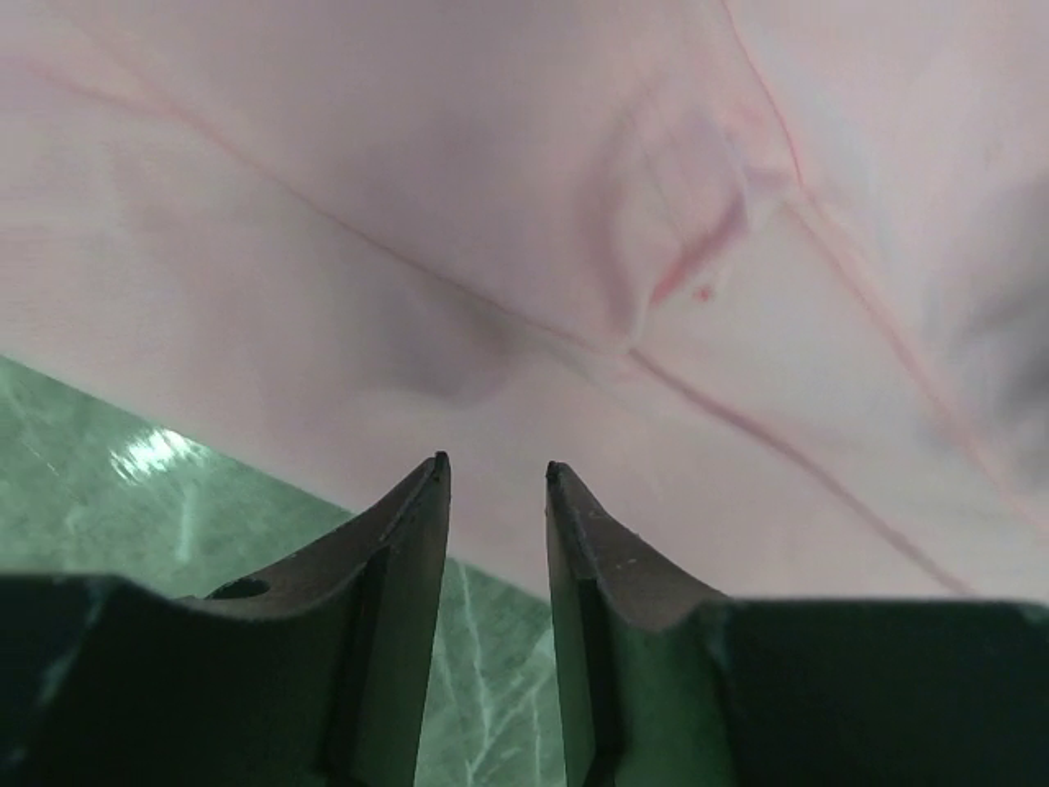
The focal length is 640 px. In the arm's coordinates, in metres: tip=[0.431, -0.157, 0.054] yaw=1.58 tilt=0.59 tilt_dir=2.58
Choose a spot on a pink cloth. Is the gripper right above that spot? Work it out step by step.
Pink cloth: at (705, 253)
Where the gripper would land: (454, 408)
Gap right in the image ≈ 0.076 m
Gap up in the image ≈ 0.040 m
Image right, in the arm's axes = (cos(yaw), sin(yaw)) = (cos(1.58), sin(1.58)) = (-0.009, 1.000)
Image up, in the arm's axes = (-sin(yaw), cos(yaw)) = (-1.000, -0.009)
Move = gap right × image right + gap up × image up = 0.076 × (-0.009, 1.000) + 0.040 × (-1.000, -0.009) = (-0.041, 0.076) m
Target = tip + move = (0.431, -0.157) + (-0.041, 0.076) = (0.390, -0.081) m
Length of the move = √((-0.041)² + 0.076²) = 0.086 m
Lined up (within 0.02 m)? 0.086 ≥ 0.02, so no
